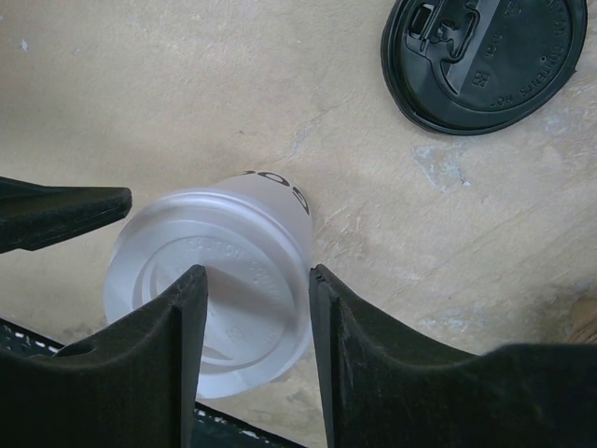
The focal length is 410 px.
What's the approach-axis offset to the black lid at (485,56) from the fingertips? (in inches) 4.0
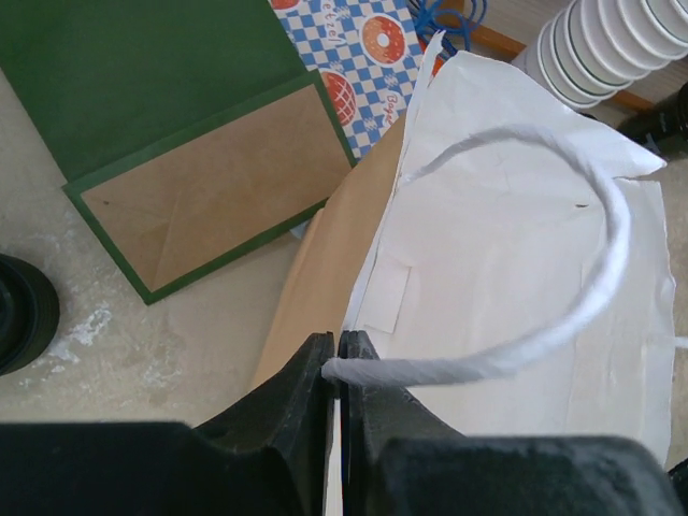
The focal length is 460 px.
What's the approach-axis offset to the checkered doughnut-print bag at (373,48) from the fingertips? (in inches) 14.0
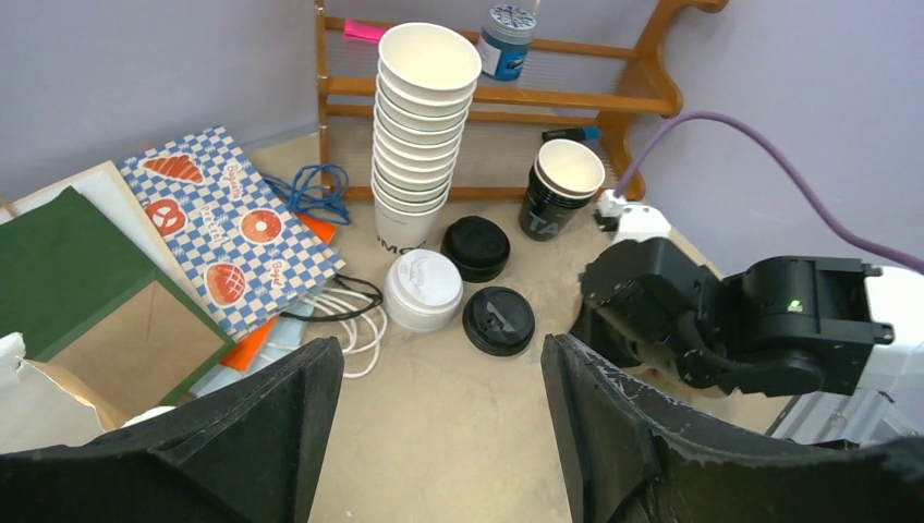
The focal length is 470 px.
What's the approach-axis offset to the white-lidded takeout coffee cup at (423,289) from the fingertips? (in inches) 10.3
